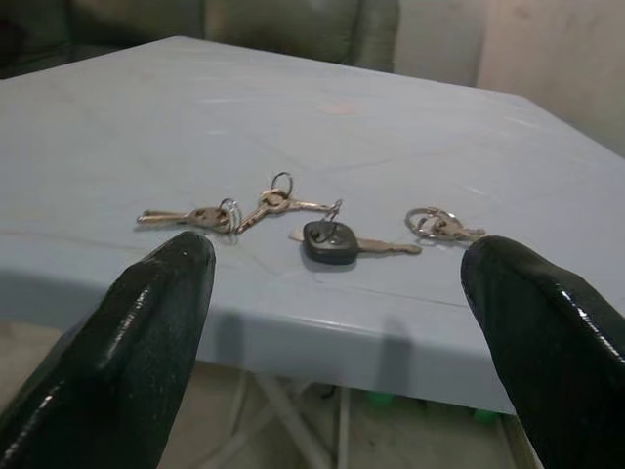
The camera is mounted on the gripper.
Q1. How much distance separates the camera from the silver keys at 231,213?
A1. 244 mm from the camera.

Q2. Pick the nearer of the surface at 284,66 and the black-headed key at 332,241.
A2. It's the black-headed key at 332,241.

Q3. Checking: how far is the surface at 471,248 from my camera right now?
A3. Estimated at 99 mm.

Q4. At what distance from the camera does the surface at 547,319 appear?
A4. The camera is 70 mm from the surface at 547,319.

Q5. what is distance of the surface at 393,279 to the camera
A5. The depth is 213 mm.

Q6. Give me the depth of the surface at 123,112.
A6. Estimated at 404 mm.

